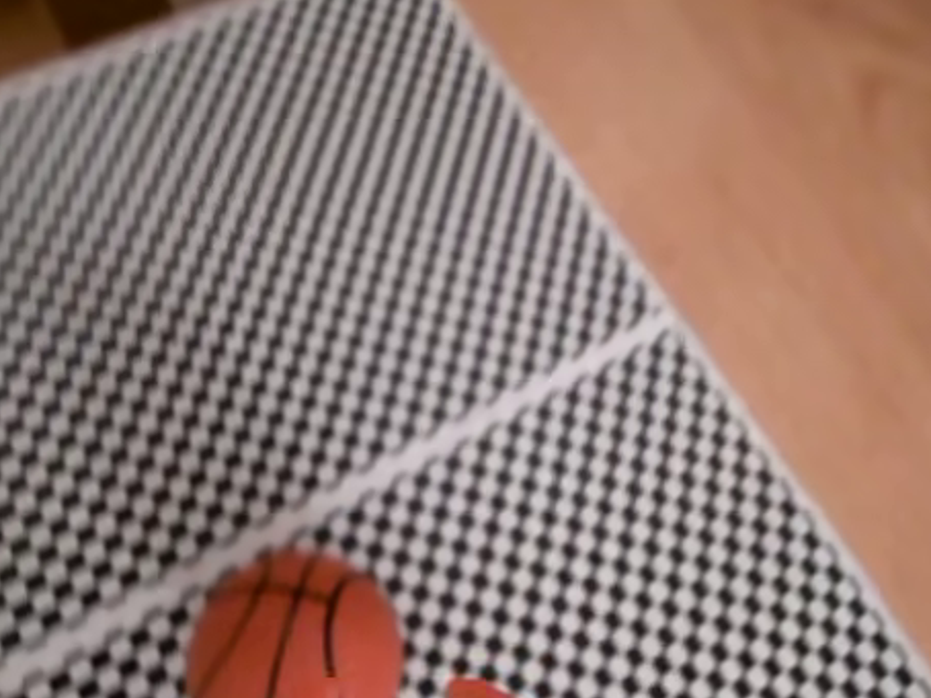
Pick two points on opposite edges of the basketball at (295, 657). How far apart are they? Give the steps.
Actual span ~ 5.5 cm
Endpoints: (189, 653), (400, 661)
Span in the image = sqrt((400 - 189)**2 + (661 - 653)**2) = 211 px
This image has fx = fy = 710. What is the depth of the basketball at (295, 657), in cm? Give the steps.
Depth = focal length * actual span / span in the image = 710 * 5.5 / 211 = 18.5 cm
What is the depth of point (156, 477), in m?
0.235
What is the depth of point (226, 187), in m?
0.260
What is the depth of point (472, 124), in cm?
27.8
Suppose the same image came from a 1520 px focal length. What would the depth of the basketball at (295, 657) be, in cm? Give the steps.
Depth = focal length * actual span / span in the image = 1520 * 5.5 / 211 = 39.6 cm
